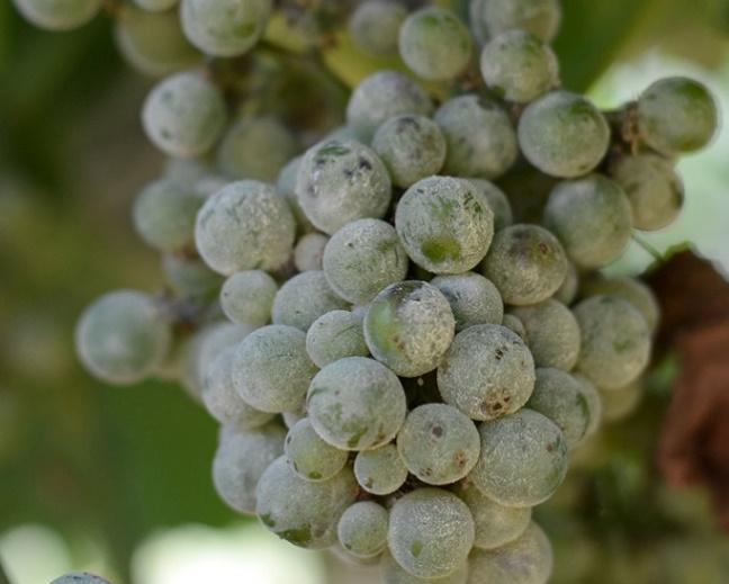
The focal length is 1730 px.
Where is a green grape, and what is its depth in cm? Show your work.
Pixel: (244, 228)
Edge pixels: (195, 237), (293, 219)
Apparent size = sqrt((293 - 195)^2 + (237 - 219)^2) = 100 px
Real size ≈ 1.4 cm
Depth = focal length * real size / apparent size = 1730 * 1.4 / 100 = 24.2 cm
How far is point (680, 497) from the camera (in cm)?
29.7
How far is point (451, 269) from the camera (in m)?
0.221
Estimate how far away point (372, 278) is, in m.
0.220
